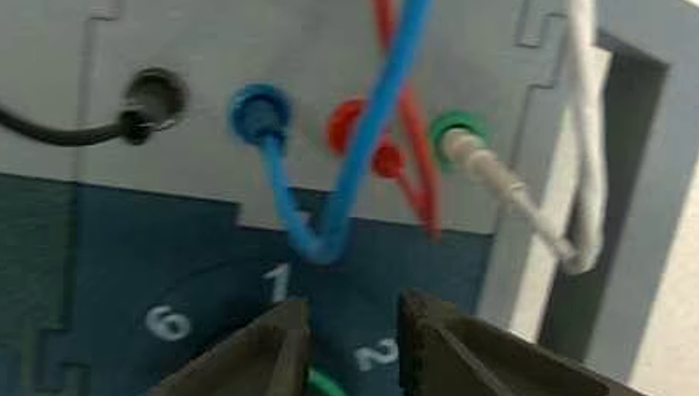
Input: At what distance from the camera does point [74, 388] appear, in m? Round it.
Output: Point [74, 388] sits about 0.18 m away.
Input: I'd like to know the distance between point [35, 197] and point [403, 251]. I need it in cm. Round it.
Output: Approximately 9 cm.
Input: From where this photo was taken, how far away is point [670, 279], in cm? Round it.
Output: Roughly 30 cm.
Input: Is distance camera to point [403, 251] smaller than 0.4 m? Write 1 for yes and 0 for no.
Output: 1
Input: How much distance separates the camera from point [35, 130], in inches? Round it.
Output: It's about 6 in away.
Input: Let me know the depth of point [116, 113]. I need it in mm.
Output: Point [116, 113] sits about 163 mm away.
